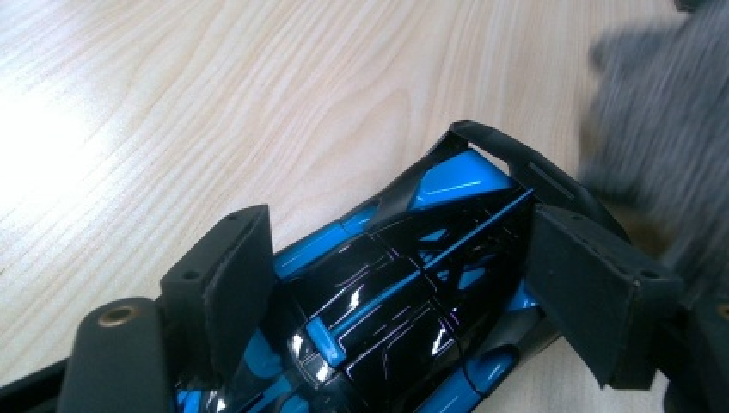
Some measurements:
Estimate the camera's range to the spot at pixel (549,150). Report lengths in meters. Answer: 0.170 metres
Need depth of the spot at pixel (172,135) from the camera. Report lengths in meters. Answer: 0.164 metres
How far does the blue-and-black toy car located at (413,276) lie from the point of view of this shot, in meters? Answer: 0.095 metres
